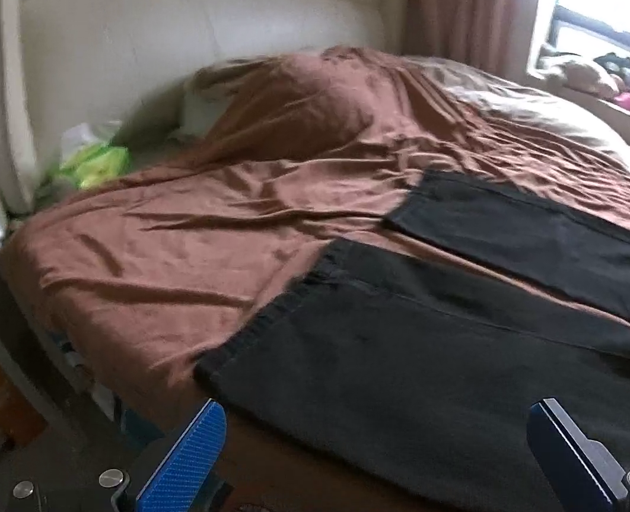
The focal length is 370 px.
From the black pants at [489, 357] to the wide bed at [180, 262] it is 31.1 centimetres.
The picture puts the wide bed at [180, 262] at a depth of 36.9 centimetres.
The picture puts the green packet at [97, 164] at a depth of 52.1 centimetres.
The camera is separated from the black pants at [489, 357] by 25.7 centimetres.
distance from the green packet at [97, 164] to the padded cream headboard at [204, 31] is roughly 45.1 centimetres
Between pixel [72, 365] and the padded cream headboard at [204, 31], the nearer to the camera turns out to be pixel [72, 365].
From the look of it, pixel [291, 91] is 60.5 centimetres from the camera.
